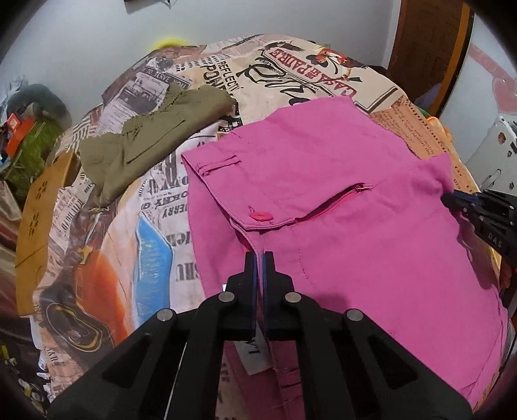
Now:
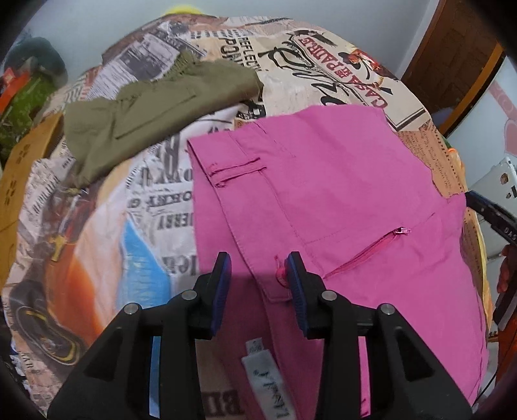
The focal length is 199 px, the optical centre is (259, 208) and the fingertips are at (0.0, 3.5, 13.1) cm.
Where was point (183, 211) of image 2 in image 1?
[180, 203]
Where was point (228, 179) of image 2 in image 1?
[211, 170]
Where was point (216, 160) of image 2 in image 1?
[201, 160]
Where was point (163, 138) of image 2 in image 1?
[163, 157]
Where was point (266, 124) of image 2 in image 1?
[240, 131]
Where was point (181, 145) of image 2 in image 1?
[177, 159]
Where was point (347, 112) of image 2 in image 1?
[310, 107]
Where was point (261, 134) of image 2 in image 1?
[237, 139]
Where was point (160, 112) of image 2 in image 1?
[159, 138]
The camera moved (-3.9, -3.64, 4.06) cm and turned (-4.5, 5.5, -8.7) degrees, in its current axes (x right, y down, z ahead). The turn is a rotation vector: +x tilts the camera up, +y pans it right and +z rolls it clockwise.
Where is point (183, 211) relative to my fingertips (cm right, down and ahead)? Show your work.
Same point in image 1: (180, 203)
Lens distortion: small
Without the rotation = (180, 203) rotated by (4.5, -5.5, 8.7) degrees = (159, 173)
Parallax in y = 173 - 211 = -38 px
Pixels from centre = 173 - 208 = -35 px
Depth = (focal length * move down - pixels from centre * move ahead) / parallax = (199 * (-3.64) - (-35) * 4.06) / (-38) = (-724.36 - (-142.1)) / (-38) = -582.26 / (-38) = 15.3 cm
Right of the camera ~ -6.2 cm
Down from the camera ~ 0.3 cm
From the fingertips = (right, down, depth) - fingertips = (-6.2, 0.3, 15.3) - (0.0, 3.5, 13.1) = (-6.2, -3.2, 2.2) cm
Would closing now pinch that exact spot? no
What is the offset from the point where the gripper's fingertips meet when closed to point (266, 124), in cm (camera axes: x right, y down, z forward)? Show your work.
Same point in image 1: (240, 131)
Lens distortion: small
Without the rotation = (240, 131) rotated by (4.5, -5.5, 8.7) degrees = (233, 108)
Parallax in x = 233 - 266 = -33 px
Pixels from centre = 233 - 259 = -26 px
Depth = (focal length * move right - pixels from centre * move ahead) / parallax = (199 * (-3.9) - (-26) * 4.06) / (-33) = (-776.1 - (-105.56)) / (-33) = -670.54 / (-33) = 20.3 cm
Right of the camera ~ 0.7 cm
Down from the camera ~ -9.1 cm
From the fingertips = (right, down, depth) - fingertips = (0.7, -9.1, 20.3) - (0.0, 3.5, 13.1) = (0.7, -12.6, 7.2) cm
Would closing now pinch that exact spot? no
